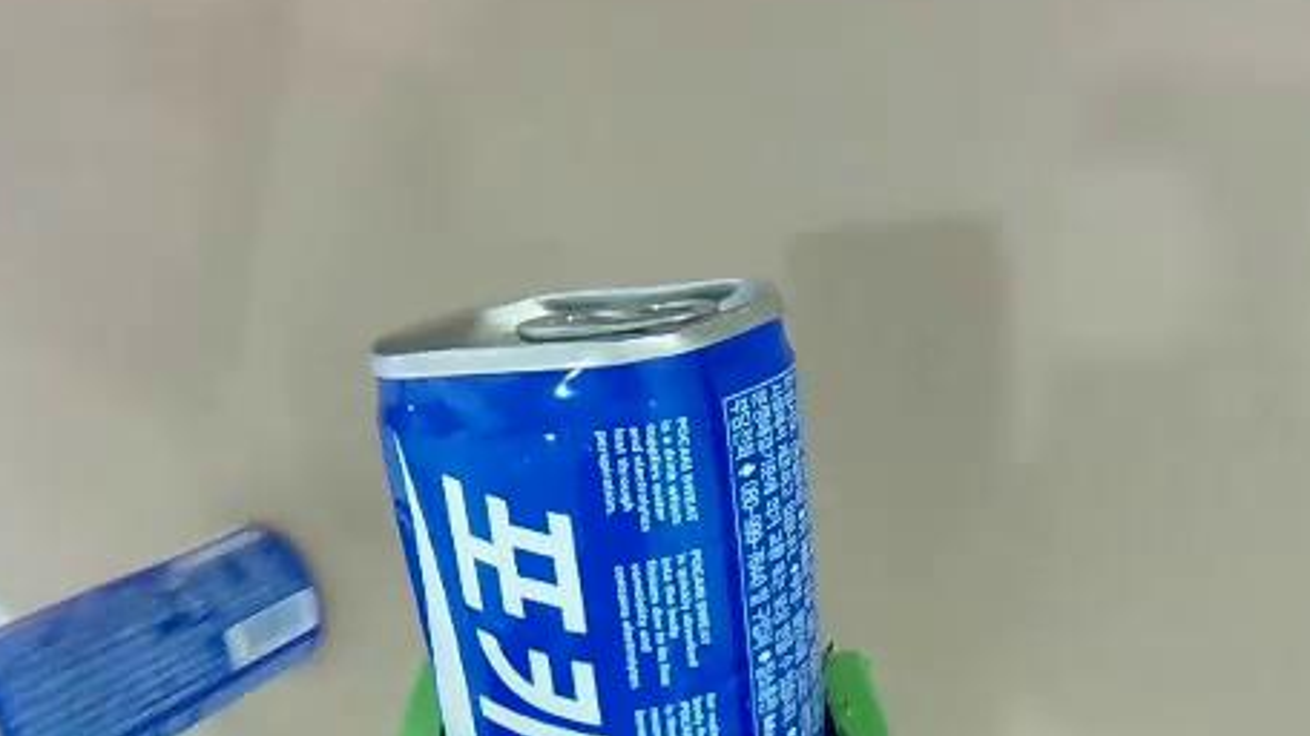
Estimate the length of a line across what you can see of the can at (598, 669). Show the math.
Real size ≈ 4.2 cm
Opposite edges: (439, 686), (816, 646)
Apparent size = √((816 − 439)² + (686 − 646)²) = 379 px
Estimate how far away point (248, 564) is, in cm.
32.8
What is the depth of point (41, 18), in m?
0.354
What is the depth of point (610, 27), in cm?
25.9
